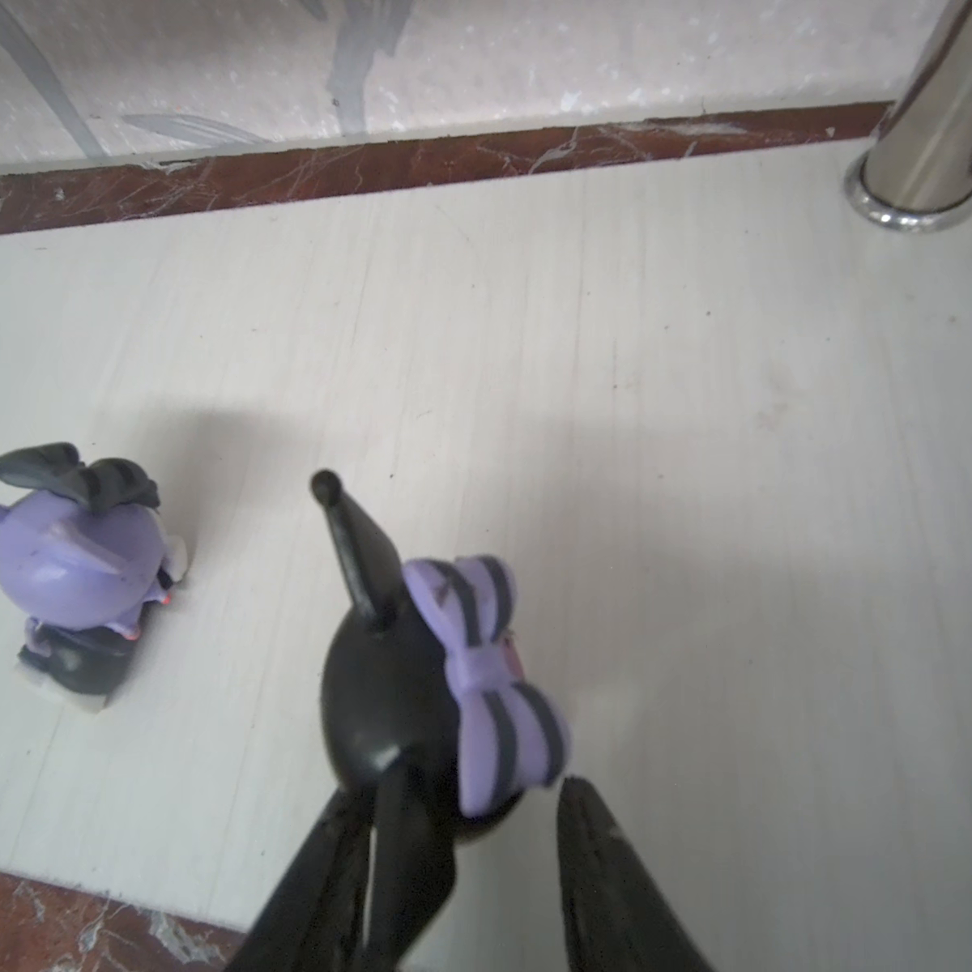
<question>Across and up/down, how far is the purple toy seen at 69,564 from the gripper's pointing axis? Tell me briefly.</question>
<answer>It's 8.6 centimetres left and 2.1 centimetres up.</answer>
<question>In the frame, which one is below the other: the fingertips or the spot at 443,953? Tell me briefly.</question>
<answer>The spot at 443,953 appears below the fingertips in the frame.</answer>
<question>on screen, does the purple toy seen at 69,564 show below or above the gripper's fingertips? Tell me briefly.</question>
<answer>The purple toy seen at 69,564 appears above the gripper's fingertips in the picture.</answer>
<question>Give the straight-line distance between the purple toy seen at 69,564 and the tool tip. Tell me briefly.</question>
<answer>Close to 9.5 centimetres.</answer>
